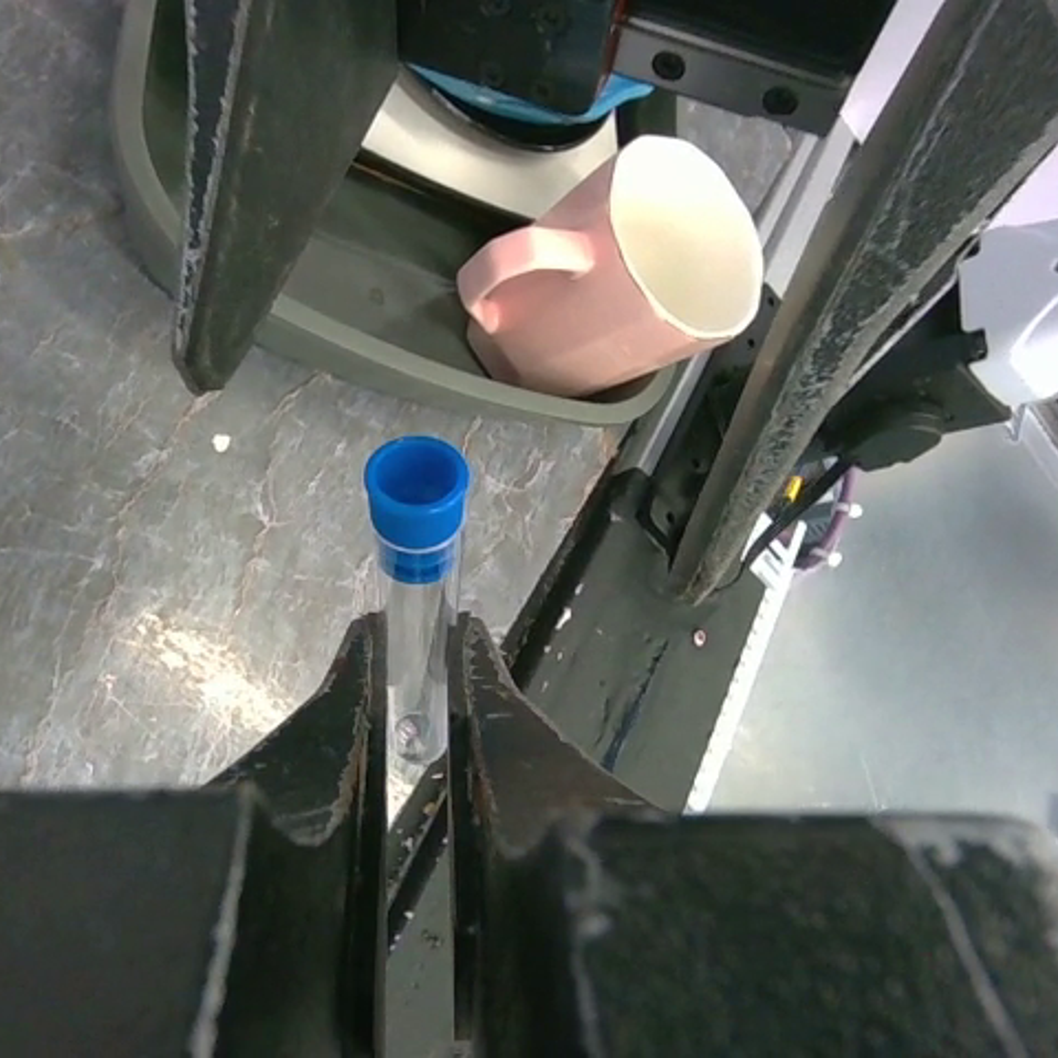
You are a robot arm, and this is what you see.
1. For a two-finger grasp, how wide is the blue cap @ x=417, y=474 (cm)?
roughly 1.2 cm
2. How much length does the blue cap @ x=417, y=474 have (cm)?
It comes to about 2.0 cm.
